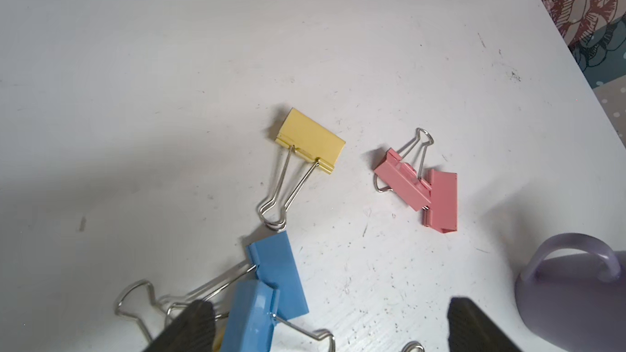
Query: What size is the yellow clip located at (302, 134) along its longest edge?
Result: Roughly 2.0 inches
